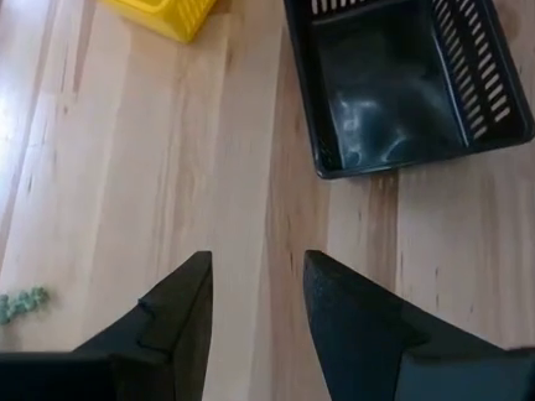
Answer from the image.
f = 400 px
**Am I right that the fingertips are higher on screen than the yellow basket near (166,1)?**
nope

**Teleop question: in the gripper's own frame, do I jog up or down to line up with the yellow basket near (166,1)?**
up

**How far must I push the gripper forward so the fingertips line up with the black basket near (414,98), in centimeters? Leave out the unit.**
19.1

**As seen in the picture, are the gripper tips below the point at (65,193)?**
yep

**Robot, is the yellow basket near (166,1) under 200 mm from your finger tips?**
nope

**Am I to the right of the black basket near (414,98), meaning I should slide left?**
nope

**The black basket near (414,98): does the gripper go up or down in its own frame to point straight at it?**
up

